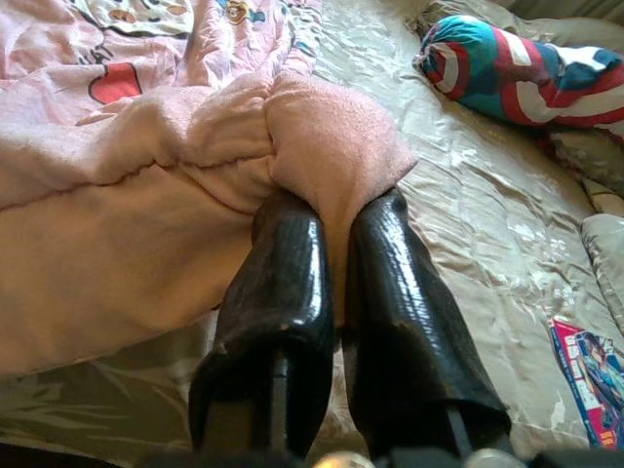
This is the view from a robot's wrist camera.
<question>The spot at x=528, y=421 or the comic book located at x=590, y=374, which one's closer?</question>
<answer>the spot at x=528, y=421</answer>
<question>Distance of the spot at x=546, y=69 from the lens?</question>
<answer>1029 mm</answer>
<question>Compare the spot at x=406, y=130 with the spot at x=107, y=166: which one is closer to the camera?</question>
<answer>the spot at x=107, y=166</answer>
